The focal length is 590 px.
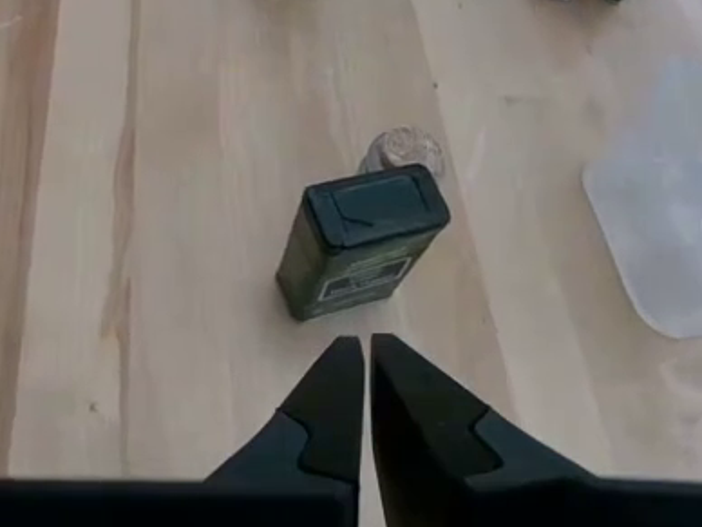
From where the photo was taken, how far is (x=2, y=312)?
258 millimetres

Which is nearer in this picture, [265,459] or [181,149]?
[265,459]

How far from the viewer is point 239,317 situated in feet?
0.942

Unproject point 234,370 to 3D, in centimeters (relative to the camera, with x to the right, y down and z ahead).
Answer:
(-5.6, 5.1, 27.5)

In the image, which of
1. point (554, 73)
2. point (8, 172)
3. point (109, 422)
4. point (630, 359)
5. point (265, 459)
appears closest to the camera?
point (265, 459)

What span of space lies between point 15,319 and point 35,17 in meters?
0.193

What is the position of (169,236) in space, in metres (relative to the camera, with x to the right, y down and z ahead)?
(-0.094, -0.014, 0.296)

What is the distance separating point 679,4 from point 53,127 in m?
0.494

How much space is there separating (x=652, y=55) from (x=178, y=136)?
364mm

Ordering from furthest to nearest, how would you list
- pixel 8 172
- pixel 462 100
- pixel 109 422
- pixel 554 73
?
pixel 554 73 → pixel 462 100 → pixel 8 172 → pixel 109 422

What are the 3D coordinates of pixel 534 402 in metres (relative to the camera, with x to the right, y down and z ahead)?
(0.093, 0.071, 0.307)

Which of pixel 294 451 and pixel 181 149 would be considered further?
pixel 181 149

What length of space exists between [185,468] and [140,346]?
59 mm

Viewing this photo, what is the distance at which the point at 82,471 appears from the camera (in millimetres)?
240

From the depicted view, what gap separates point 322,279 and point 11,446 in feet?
0.489

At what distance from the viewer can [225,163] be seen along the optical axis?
32.3cm

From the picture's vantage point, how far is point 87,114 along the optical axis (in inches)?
12.39

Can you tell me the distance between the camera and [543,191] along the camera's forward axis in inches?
14.64

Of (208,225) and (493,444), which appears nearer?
(493,444)

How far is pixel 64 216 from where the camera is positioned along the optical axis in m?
0.286

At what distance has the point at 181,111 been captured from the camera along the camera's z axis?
13.05 inches

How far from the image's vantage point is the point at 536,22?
0.444 metres

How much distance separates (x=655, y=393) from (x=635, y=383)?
0.040 feet
